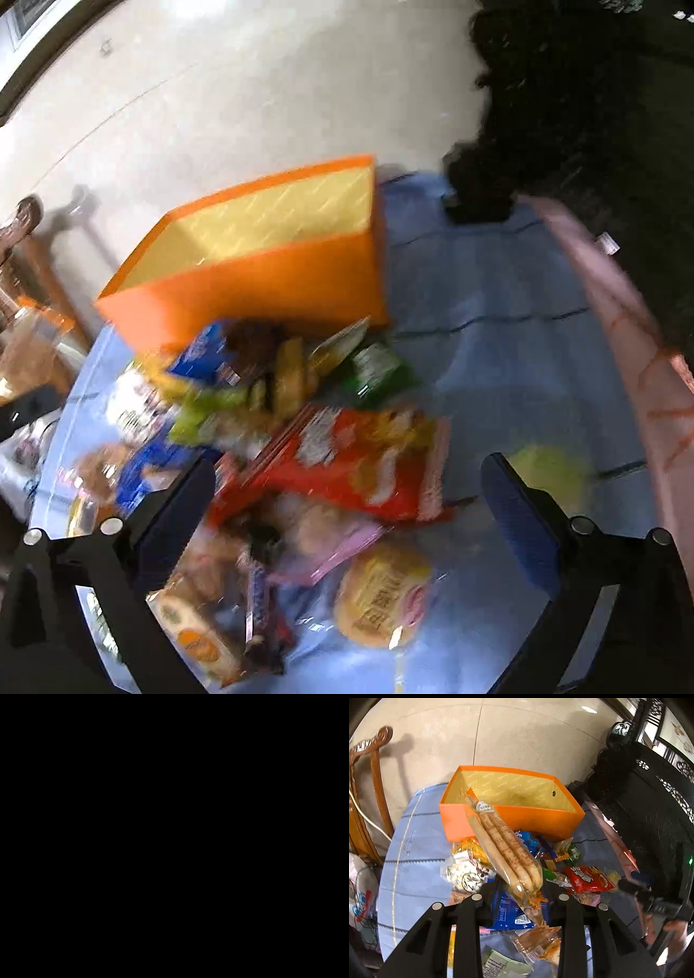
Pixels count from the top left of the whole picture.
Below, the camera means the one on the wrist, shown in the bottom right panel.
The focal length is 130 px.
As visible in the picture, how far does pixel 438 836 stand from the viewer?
0.956 feet

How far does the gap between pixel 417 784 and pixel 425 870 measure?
36.2 cm

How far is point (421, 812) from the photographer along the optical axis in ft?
1.051

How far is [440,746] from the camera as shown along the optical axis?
0.291 metres

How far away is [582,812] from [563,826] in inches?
2.54

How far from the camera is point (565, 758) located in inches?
16.77

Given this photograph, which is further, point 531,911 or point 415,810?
point 415,810

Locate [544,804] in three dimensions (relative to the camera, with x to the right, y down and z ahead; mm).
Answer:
(94, -139, 482)

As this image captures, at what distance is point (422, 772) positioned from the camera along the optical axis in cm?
33.5

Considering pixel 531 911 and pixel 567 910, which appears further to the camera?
pixel 531 911

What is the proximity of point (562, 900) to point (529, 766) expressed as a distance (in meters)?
0.478

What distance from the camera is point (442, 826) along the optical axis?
1.030 ft

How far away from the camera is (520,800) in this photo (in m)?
0.466

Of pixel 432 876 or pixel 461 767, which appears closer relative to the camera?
pixel 432 876

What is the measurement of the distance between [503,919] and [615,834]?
1.690 ft

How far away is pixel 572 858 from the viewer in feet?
1.063

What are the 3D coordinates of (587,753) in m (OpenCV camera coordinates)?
(0.281, -0.365, 0.410)
